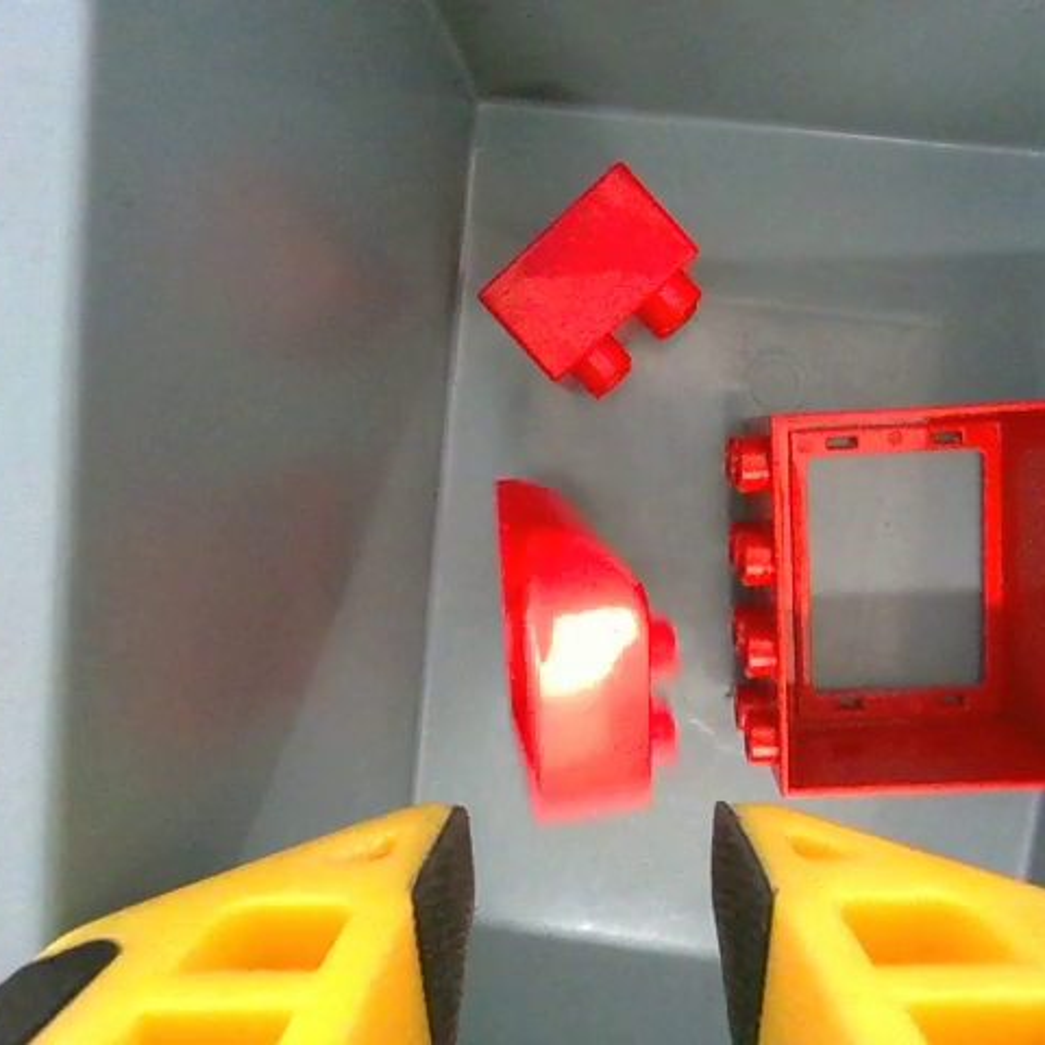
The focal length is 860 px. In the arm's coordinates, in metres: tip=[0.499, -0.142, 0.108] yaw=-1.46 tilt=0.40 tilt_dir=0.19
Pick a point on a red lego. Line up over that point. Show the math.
Red lego: at (608, 262)
Spot straight below the gripper: (595, 787)
Error right in the image: about 0.002 m
Error up in the image: about 0.075 m
Image right, in the arm's axes = (cos(yaw), sin(yaw)) = (cos(-1.46), sin(-1.46)) = (0.111, -0.994)
Image up, in the arm's axes = (-sin(yaw), cos(yaw)) = (0.994, 0.111)
Move = error right * image right + error up * image up = 0.002 * (0.111, -0.994) + 0.075 * (0.994, 0.111) = (0.075, 0.006) m
Goal = tip + move = (0.499, -0.142) + (0.075, 0.006) = (0.574, -0.136) m
Distance to move = sqrt(0.075^2 + 0.006^2) = 0.075 m
Lined up to begin with (within 0.02 m)? 0.075 >= 0.02, so no
